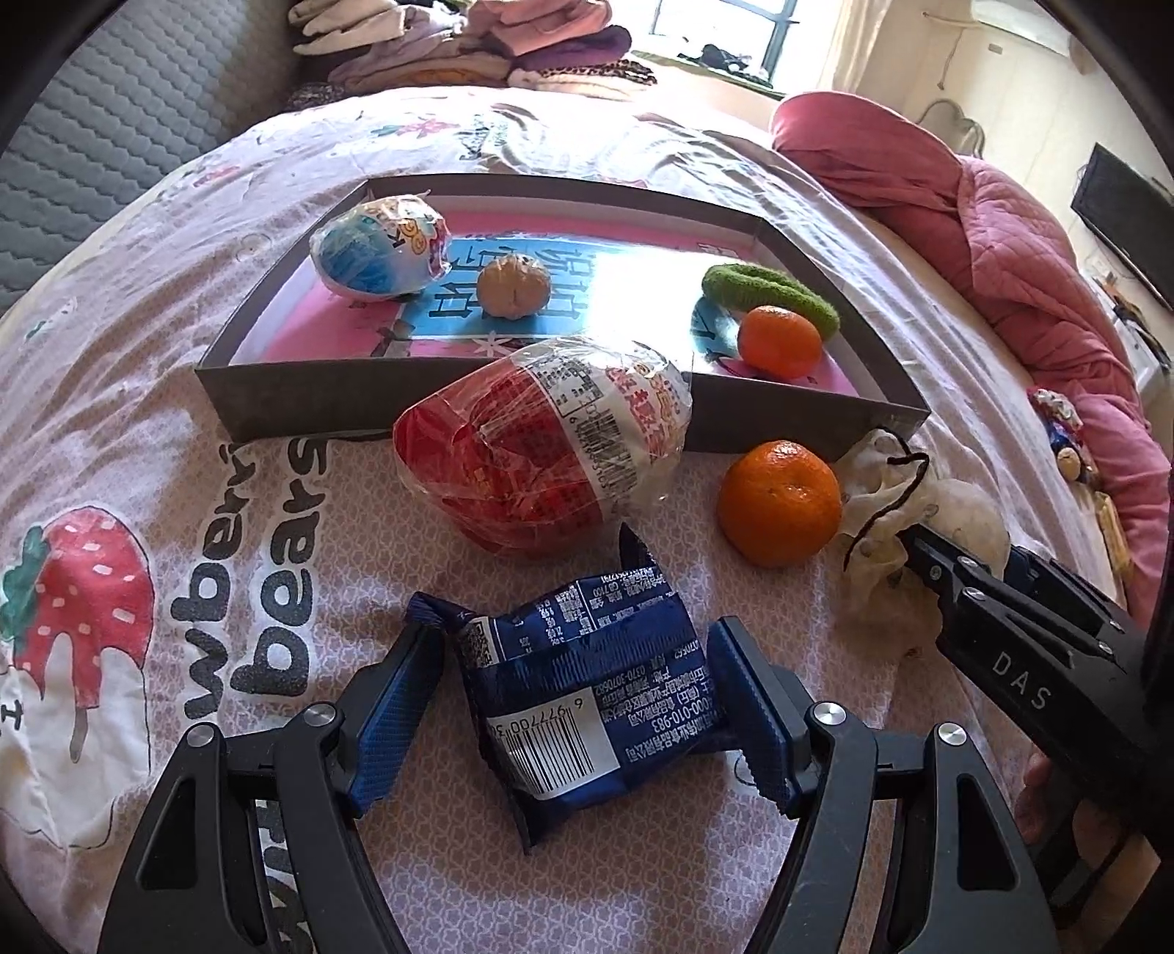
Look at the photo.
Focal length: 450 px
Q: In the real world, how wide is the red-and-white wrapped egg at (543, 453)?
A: 46 mm
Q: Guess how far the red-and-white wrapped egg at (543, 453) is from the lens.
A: 97 mm
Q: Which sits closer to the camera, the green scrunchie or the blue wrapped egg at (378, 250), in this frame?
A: the blue wrapped egg
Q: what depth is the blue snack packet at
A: 90 mm
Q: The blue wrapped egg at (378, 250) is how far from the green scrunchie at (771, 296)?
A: 180 mm
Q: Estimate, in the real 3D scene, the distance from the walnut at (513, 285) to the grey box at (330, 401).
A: 88 mm
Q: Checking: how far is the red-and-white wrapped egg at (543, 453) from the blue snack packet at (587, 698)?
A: 53 mm
